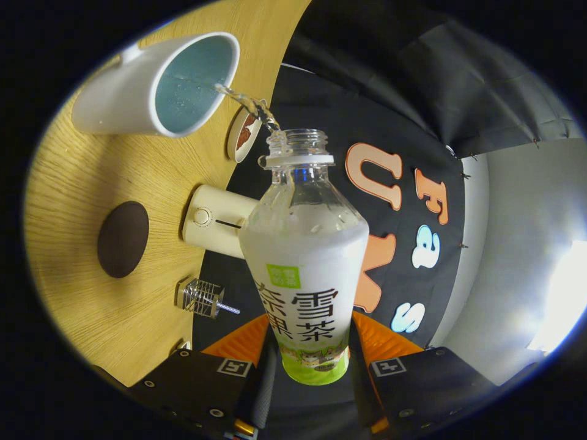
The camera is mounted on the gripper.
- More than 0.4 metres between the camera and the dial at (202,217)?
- No
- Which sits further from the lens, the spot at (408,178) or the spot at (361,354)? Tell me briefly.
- The spot at (408,178), it's more distant.
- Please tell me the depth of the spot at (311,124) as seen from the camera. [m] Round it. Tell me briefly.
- The spot at (311,124) sits about 0.67 metres away.
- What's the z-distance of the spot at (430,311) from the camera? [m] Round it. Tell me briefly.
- 0.75 metres, roughly.
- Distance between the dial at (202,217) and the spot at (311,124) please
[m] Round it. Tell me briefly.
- Roughly 0.57 metres in a straight line.
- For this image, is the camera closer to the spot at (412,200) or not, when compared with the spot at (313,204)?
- No
